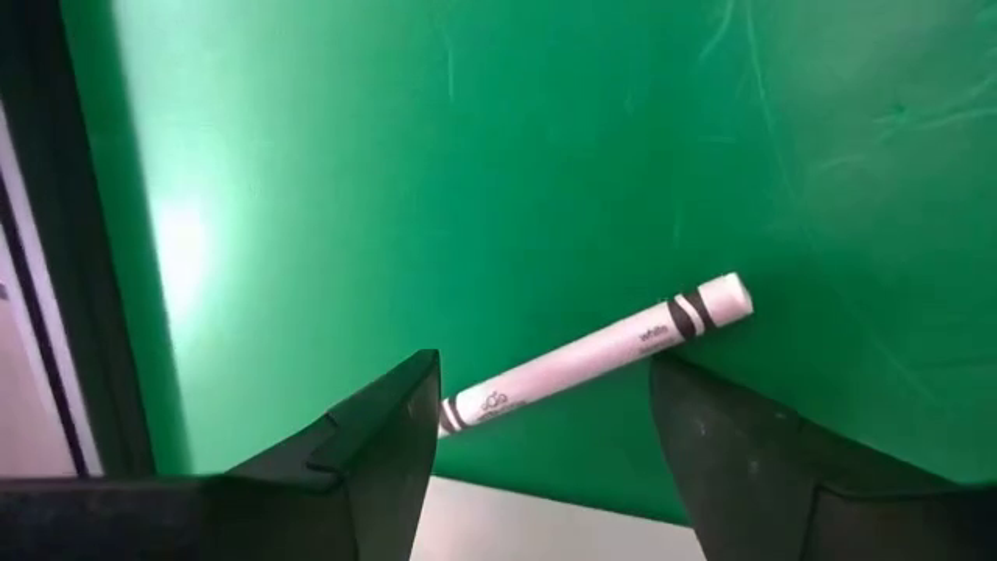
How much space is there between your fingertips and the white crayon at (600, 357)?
0.5 inches
